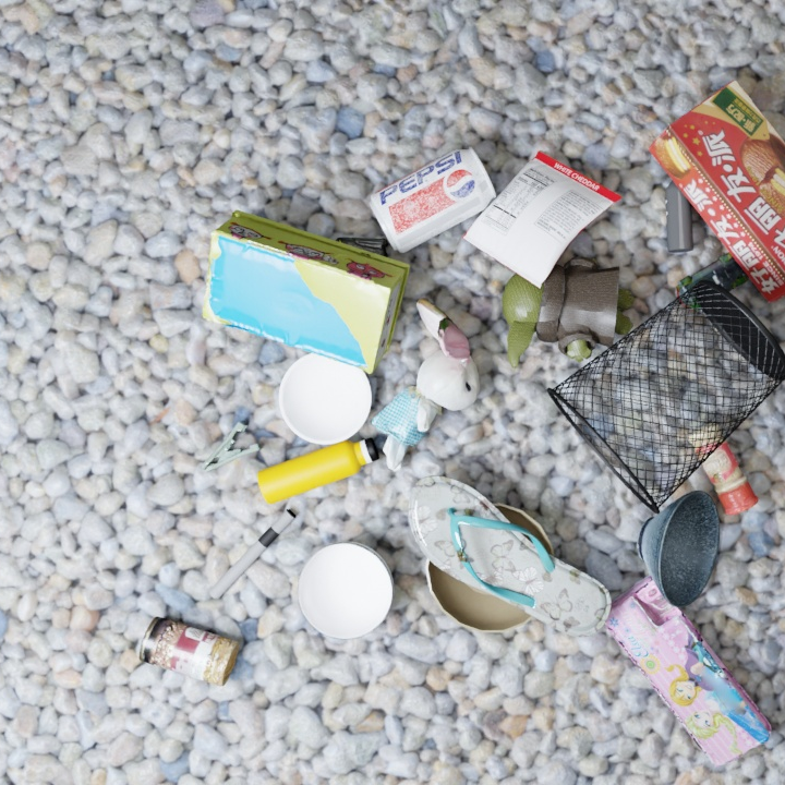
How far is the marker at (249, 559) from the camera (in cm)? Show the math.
Opposite edges: (295, 510), (212, 597)
Actual size across the view ≈ 14.8 cm
Size in pixels = √((295 - 212)² + (597 - 510)²) = 120 px
Focal length ≈ 1000 px
Depth = focal length · actual size / size in pixels = 1000 · 14.8 / 120 = 123.3 cm
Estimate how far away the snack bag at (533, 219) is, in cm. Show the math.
Opposite edges: (581, 173), (500, 263)
Actual size across the view ≈ 14.2 cm
Size in pixels = √((581 - 500)² + (263 - 173)²) = 121 px
Depth = focal length · actual size / size in pixels = 1000 · 14.2 / 121 = 117.4 cm
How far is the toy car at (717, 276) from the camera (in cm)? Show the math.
Opposite edges: (680, 297), (737, 263)
Actual size across the view ≈ 7.9 cm
Size in pixels = √((737 - 680)² + (297 - 263)²) = 66 px
Depth = focal length · actual size / size in pixels = 1000 · 7.9 / 66 = 119.7 cm
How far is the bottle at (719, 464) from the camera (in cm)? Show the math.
Opposite edges: (702, 428), (745, 511)
Actual size across the view ≈ 11.1 cm
Size in pixels = √((745 - 702)² + (511 - 428)²) = 93 px
Depth = focal length · actual size / size in pixels = 1000 · 11.1 / 93 = 119.4 cm
